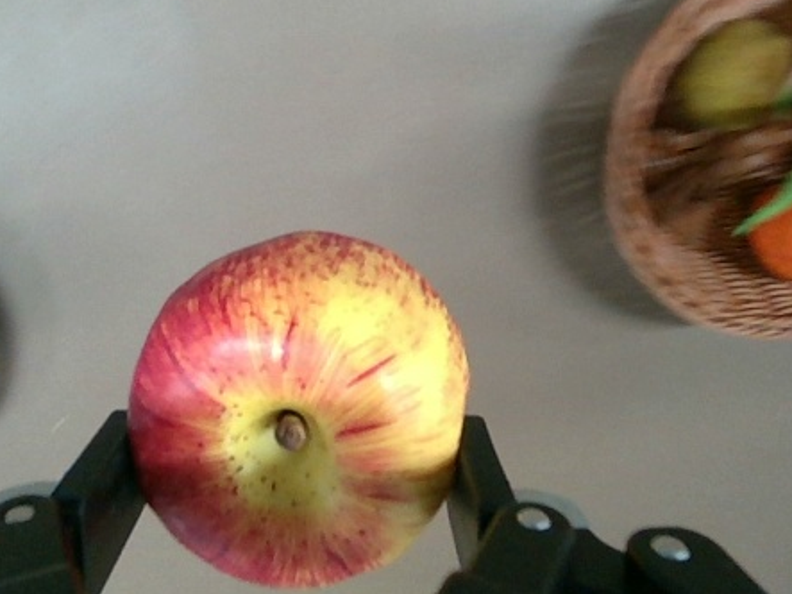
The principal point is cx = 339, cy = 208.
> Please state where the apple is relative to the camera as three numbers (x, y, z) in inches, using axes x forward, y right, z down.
(5.0, -0.3, 1.2)
